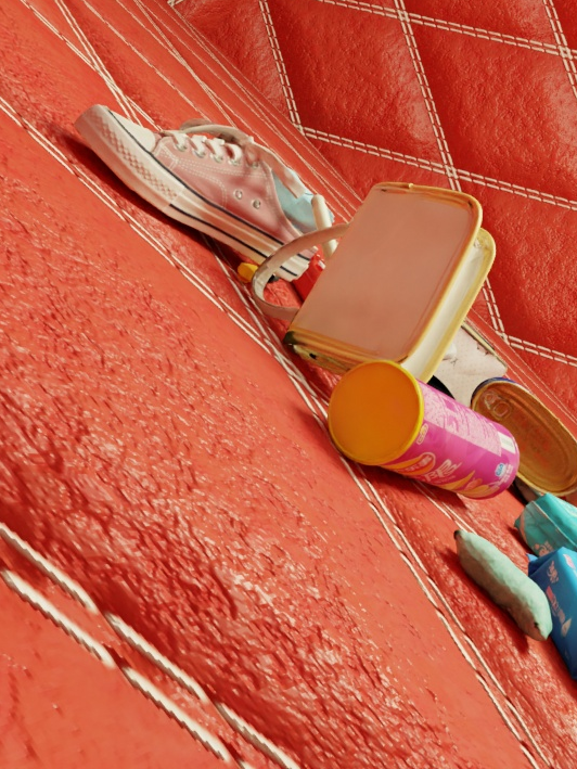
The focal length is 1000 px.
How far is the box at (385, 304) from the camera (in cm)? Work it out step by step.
Edges: (286, 342), (463, 245)
Actual size across the view ≈ 20.9 cm
Size in pixels = √((463 − 286)² + (342 − 245)²) = 202 px
Depth = focal length × actual size / size in pixels = 1000 × 20.9 / 202 = 103.5 cm
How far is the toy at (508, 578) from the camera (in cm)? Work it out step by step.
Edges: (455, 532), (551, 631)
Actual size across the view ≈ 9.5 cm
Size in pixels = √((551 − 455)² + (631 − 532)²) = 138 px
Depth = focal length × actual size / size in pixels = 1000 × 9.5 / 138 = 68.8 cm
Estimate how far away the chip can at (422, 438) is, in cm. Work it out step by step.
Edges: (333, 390), (513, 480)
Actual size across the view ≈ 15.3 cm
Size in pixels = √((513 − 333)² + (480 − 390)²) = 201 px
Depth = focal length × actual size / size in pixels = 1000 × 15.3 / 201 = 76.1 cm
